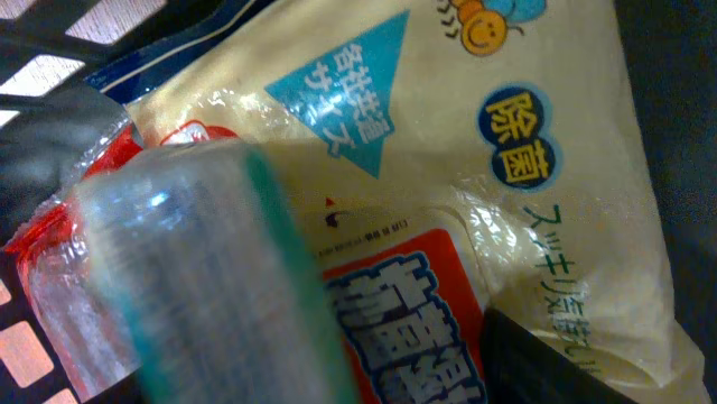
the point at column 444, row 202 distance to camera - 0.090m
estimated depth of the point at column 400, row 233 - 0.089m
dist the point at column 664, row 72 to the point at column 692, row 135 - 0.021m
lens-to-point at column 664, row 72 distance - 0.106m
